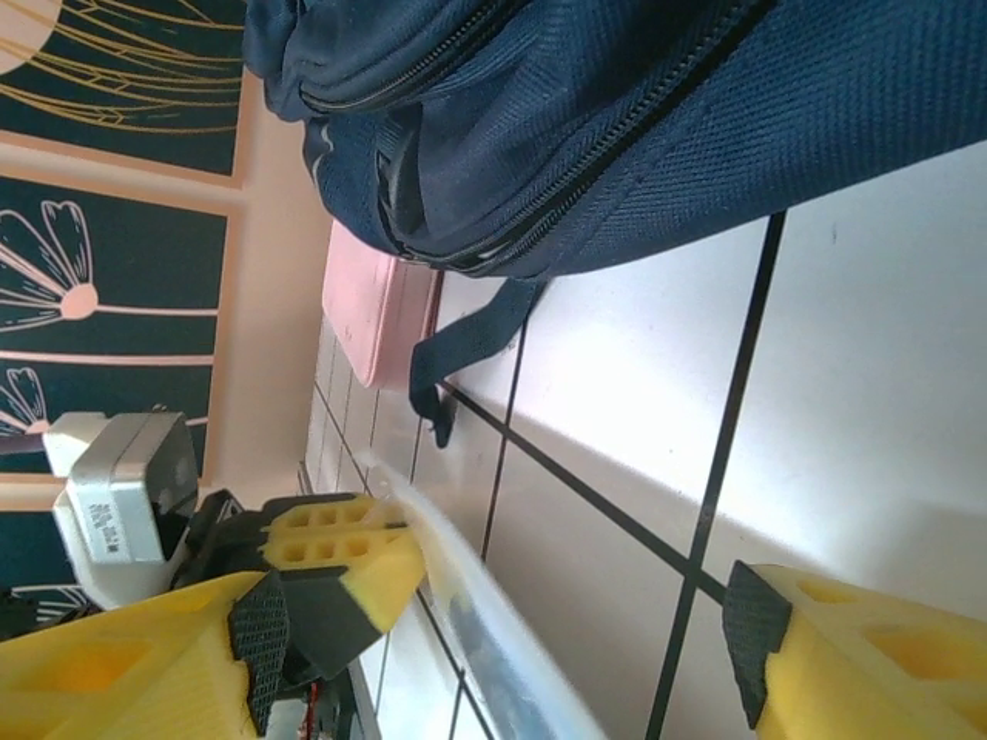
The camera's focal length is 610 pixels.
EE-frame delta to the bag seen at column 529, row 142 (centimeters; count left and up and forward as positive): (-0.4, 6.3, 3.3)
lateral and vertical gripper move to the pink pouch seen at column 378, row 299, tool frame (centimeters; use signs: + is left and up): (5.9, -2.7)
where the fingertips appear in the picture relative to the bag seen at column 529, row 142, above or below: below
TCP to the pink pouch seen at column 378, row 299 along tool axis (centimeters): 21.7
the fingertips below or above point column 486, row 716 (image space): above
